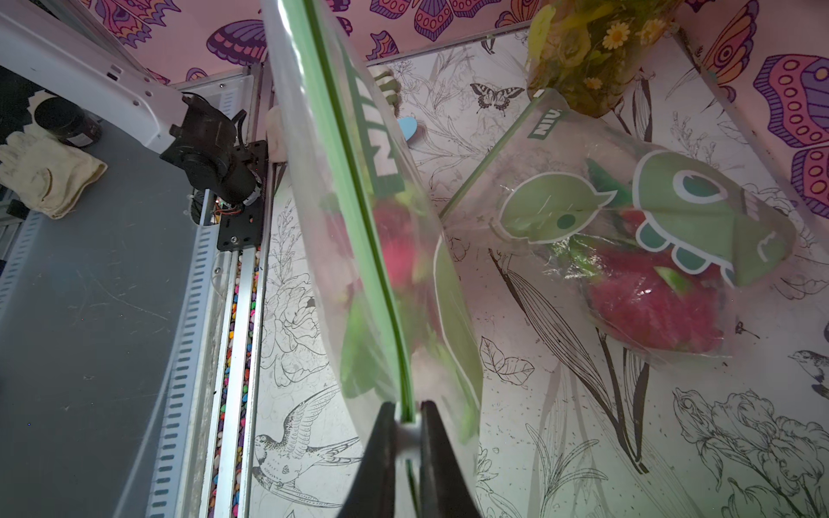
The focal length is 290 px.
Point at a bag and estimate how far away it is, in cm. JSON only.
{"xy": [634, 222], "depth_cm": 28.6}
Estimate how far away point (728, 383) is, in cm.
30.9
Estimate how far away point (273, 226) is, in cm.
47.4
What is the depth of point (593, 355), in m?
0.337
